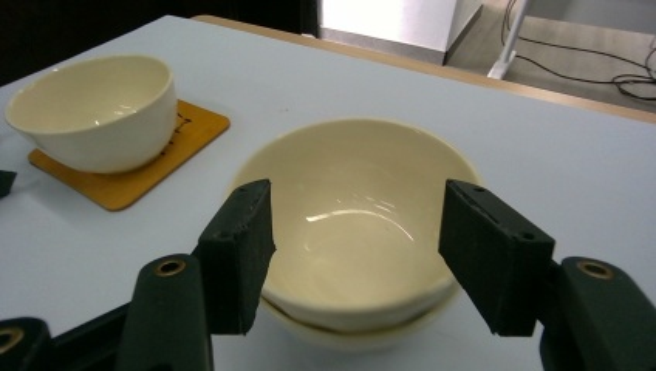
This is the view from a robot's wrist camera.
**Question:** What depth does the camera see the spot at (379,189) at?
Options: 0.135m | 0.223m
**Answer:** 0.223m

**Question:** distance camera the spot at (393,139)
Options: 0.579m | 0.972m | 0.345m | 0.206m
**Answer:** 0.206m

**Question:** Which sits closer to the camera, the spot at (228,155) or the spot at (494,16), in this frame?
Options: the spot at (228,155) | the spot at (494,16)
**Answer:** the spot at (228,155)

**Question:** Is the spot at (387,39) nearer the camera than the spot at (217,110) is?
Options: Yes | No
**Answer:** No

